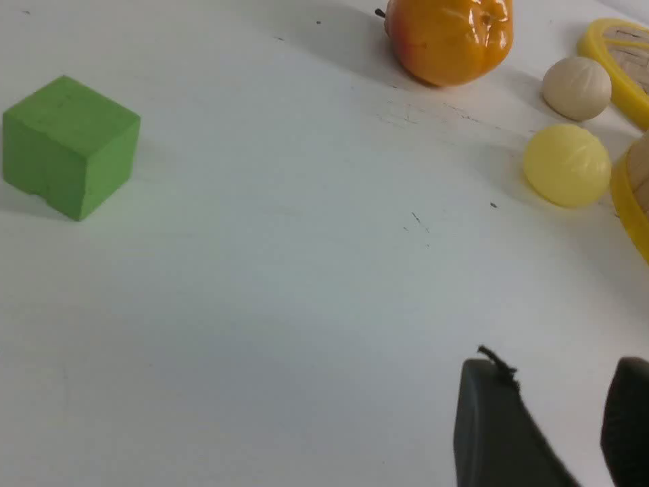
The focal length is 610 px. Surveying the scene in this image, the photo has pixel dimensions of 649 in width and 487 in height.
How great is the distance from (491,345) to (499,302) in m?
0.031

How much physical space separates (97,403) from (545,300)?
22.3 centimetres

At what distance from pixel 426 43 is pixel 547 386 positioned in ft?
0.721

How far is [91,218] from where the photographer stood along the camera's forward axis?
24.0 cm

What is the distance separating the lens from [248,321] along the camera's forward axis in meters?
0.235

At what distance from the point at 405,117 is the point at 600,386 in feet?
0.630

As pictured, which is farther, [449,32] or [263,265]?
[449,32]

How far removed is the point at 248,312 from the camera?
0.238 metres

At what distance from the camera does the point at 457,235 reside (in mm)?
323

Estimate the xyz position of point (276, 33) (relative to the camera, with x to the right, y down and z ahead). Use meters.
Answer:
(-0.031, -0.134, 0.393)

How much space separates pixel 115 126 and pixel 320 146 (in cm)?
12.6

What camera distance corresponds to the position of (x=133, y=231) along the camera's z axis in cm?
24.4

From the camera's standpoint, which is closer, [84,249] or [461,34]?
[84,249]

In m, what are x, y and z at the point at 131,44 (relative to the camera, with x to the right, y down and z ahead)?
(-0.102, -0.106, 0.326)

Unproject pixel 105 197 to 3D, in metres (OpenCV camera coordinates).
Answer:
(-0.088, -0.018, 0.246)

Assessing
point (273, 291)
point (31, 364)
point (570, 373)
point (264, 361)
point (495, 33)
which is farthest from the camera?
point (495, 33)

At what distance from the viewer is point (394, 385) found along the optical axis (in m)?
0.241

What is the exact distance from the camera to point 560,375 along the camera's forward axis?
0.919ft

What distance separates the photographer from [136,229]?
245 mm

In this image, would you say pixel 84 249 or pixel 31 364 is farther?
pixel 84 249

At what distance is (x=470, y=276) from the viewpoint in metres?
0.303

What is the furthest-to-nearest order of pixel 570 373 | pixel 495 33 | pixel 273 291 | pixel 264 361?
1. pixel 495 33
2. pixel 570 373
3. pixel 273 291
4. pixel 264 361

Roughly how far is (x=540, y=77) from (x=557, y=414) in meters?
0.333
